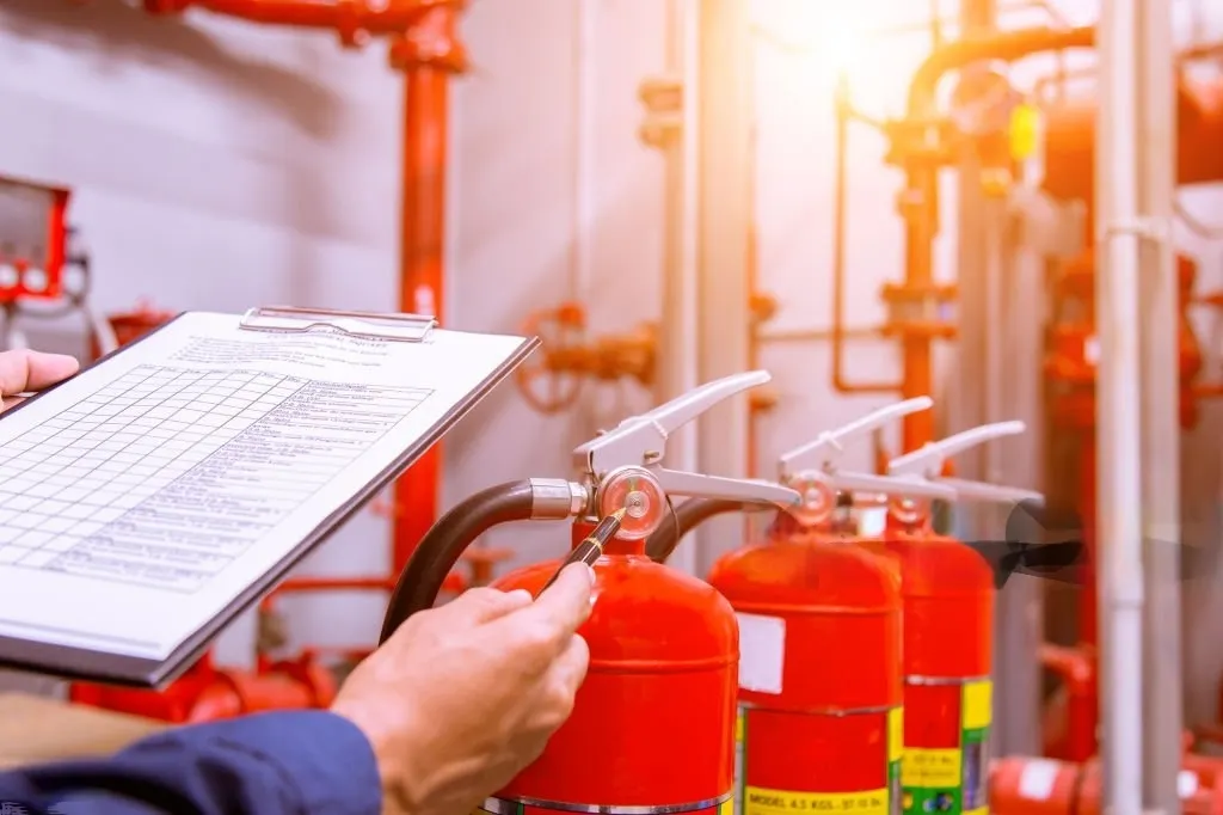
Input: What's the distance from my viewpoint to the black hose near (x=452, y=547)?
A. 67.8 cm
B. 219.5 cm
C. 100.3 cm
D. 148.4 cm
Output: C. 100.3 cm
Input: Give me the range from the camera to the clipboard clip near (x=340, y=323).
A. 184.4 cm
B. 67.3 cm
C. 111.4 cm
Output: C. 111.4 cm
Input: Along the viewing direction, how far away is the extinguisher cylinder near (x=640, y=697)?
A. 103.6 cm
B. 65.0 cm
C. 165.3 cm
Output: A. 103.6 cm
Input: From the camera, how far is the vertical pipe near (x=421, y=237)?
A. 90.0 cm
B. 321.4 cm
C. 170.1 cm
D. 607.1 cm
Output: B. 321.4 cm
